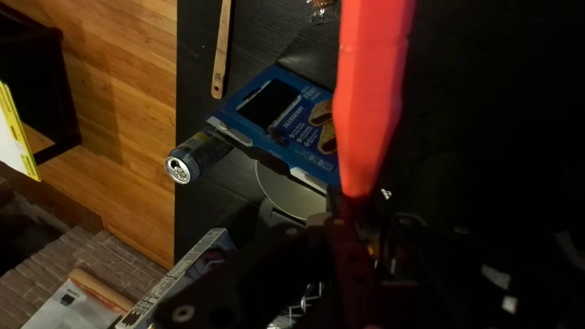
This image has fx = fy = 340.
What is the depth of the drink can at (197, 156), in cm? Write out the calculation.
Actual size ≈ 6.4 cm
Edges: (184, 141), (207, 169)
Size in pixels = √((207 − 184)² + (169 − 141)²) = 36 px
Distance from the camera = focal length × actual size / size in pixels = 340 × 6.4 / 36 = 60.4 cm
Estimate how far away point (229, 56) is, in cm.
56.2
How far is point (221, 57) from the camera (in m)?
0.562
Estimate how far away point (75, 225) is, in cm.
366.5
